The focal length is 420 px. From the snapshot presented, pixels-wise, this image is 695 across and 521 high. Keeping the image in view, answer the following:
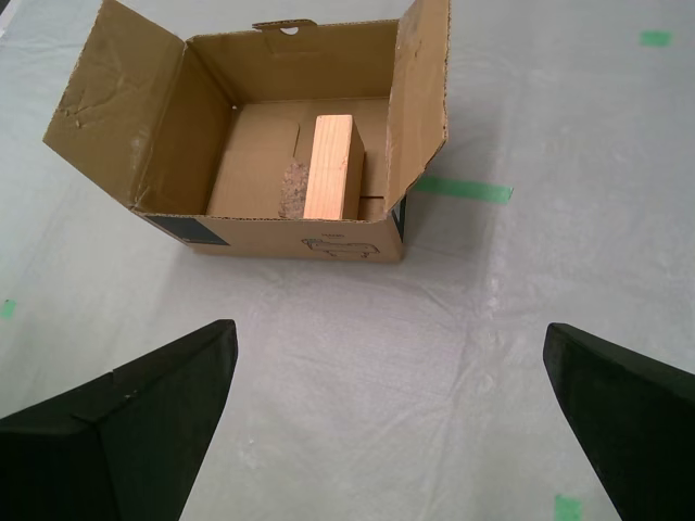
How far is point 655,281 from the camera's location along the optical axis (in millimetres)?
349

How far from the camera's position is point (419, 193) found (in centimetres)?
41.9

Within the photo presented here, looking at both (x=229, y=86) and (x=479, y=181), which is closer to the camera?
(x=479, y=181)

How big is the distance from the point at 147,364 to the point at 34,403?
47.3 centimetres

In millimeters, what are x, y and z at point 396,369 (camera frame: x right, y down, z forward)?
(35, 91, 366)

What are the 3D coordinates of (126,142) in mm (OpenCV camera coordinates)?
(-198, -105, 361)

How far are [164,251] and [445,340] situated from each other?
0.312m

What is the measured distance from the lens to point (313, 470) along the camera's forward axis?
13.85 inches

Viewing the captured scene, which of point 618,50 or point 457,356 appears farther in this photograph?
point 618,50

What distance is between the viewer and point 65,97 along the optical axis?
0.327 m

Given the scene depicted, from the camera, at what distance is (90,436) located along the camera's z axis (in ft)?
0.184

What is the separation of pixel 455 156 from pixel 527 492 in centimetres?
30.1

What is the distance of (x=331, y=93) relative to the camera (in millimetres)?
467

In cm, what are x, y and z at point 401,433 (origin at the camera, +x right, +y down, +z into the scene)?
(3.7, 14.0, 34.8)

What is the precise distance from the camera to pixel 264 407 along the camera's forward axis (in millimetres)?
379

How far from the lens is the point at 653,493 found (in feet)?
0.243

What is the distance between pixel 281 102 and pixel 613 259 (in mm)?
379

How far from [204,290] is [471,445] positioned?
291mm

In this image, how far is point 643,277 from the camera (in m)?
0.352

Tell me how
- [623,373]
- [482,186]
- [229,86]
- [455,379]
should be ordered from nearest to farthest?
[623,373], [455,379], [482,186], [229,86]

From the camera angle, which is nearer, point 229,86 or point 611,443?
point 611,443

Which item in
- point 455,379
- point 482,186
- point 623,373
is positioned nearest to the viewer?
point 623,373

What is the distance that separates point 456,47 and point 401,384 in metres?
0.369
